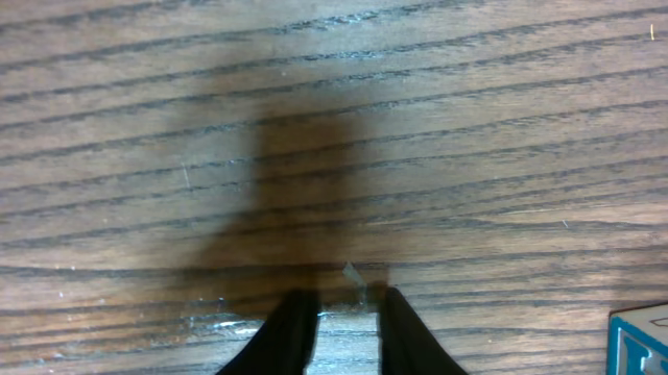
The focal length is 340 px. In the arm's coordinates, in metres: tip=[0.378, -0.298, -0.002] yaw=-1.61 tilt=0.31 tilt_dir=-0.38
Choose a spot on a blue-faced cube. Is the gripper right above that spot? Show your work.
Blue-faced cube: pixel (639, 326)
Going straight down, the gripper lands at: (330, 300)
Offset right in the picture ≈ 0.092 m
Offset up in the picture ≈ -0.007 m
Picture right, in the arm's axes = (cos(yaw), sin(yaw)) = (cos(-1.61), sin(-1.61)) = (-0.039, -0.999)
Picture up, in the arm's axes = (-sin(yaw), cos(yaw)) = (0.999, -0.039)
Move = offset right × picture right + offset up × picture up = 0.092 × (-0.039, -0.999) + (-0.007) × (0.999, -0.039) = (-0.011, -0.092) m
New position = tip + move = (0.378, -0.298) + (-0.011, -0.092) = (0.367, -0.390) m
Distance to move = √((-0.011)² + (-0.092)²) = 0.093 m
Lined up (within 0.02 m)? 0.093 ≥ 0.02, so no
